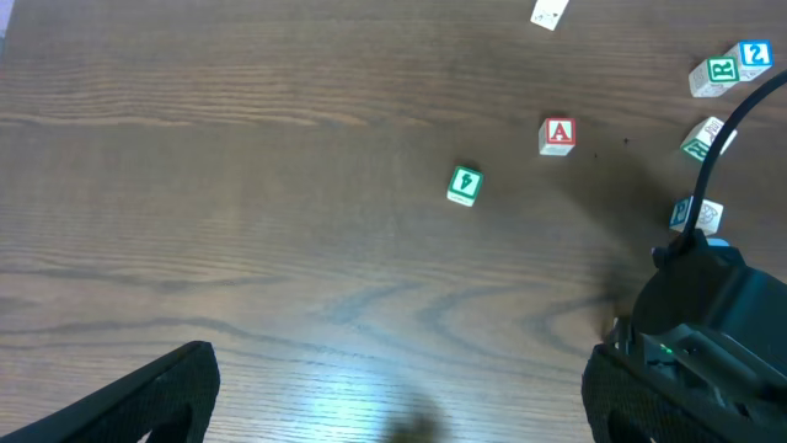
**Would the hand remain short of the block seen at column 469, row 179 following a 10 cm forward move along its axis? Reply YES or NO.**
YES

**Does the end effector have to travel left to line up with the block seen at column 469, row 179? Reply YES or NO.**
NO

